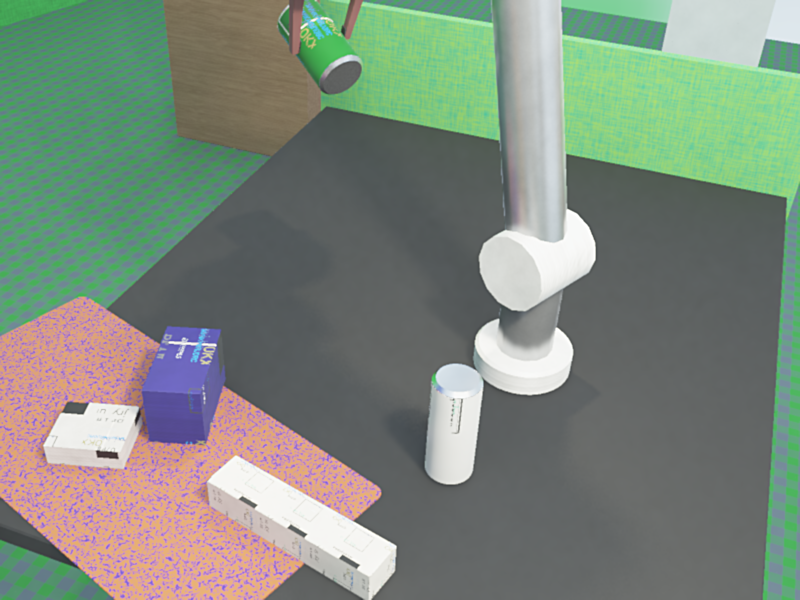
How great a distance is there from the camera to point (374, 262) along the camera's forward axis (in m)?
1.371

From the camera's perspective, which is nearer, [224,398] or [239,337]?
[224,398]

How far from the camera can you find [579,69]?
1.594 m

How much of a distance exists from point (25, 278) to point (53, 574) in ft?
3.840

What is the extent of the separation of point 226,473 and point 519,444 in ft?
1.105

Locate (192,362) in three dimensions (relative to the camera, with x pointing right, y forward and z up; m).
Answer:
(-0.233, 1.045, -0.070)

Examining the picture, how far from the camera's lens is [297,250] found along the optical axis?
1388 millimetres

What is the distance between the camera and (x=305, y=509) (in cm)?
93.0

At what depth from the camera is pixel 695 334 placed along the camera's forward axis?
126.1cm

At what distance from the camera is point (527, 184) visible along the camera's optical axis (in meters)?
1.020

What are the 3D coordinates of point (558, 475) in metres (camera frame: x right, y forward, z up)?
(0.177, 1.038, -0.196)

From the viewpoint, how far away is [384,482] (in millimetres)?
1019

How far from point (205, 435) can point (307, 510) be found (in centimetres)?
18.0

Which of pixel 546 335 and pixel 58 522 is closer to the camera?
pixel 58 522

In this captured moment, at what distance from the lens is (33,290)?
282.2 centimetres

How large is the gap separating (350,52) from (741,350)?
0.647m

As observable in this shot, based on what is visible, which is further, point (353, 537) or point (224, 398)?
point (224, 398)

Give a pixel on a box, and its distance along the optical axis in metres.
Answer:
[184, 386], 1.012 metres
